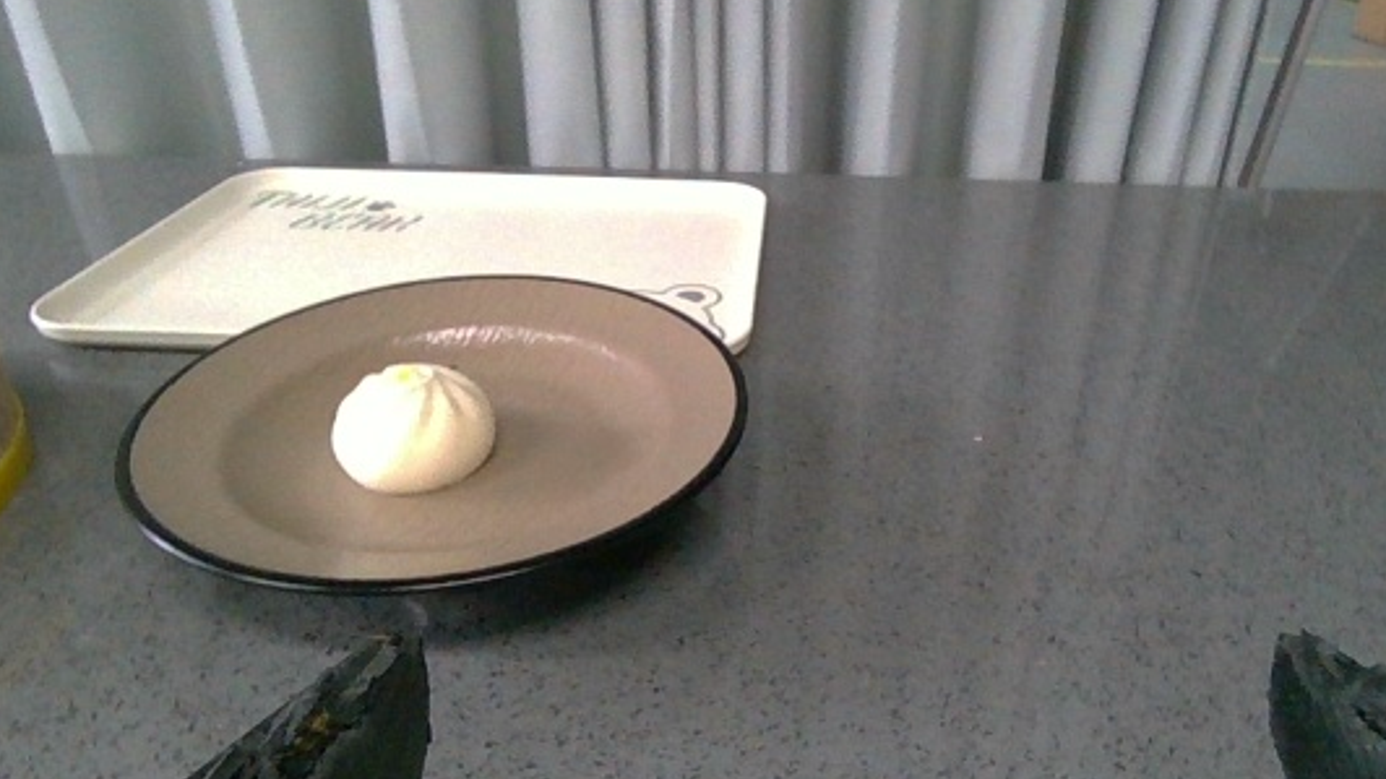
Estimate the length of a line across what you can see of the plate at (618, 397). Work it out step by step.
Physical size: about 20.5 cm
Opposite edges: (119, 473), (742, 395)
Size in the image = sqrt((742 - 119)^2 + (473 - 395)^2) = 628 px
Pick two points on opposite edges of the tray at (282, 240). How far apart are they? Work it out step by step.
Physical size: about 34.6 cm
Opposite edges: (105, 257), (759, 260)
Size in the image = sqrt((759 - 105)^2 + (260 - 257)^2) = 654 px
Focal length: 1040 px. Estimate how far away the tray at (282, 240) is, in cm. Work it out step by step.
Distance from the camera = focal length * physical size / size in the image = 1040 * 34.6 / 654 = 55.0 cm
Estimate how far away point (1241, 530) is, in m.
0.36
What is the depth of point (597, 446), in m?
0.39
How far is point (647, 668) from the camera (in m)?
0.30
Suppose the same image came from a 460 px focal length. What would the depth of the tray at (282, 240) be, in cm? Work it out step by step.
Distance from the camera = focal length * physical size / size in the image = 460 * 34.6 / 654 = 24.3 cm
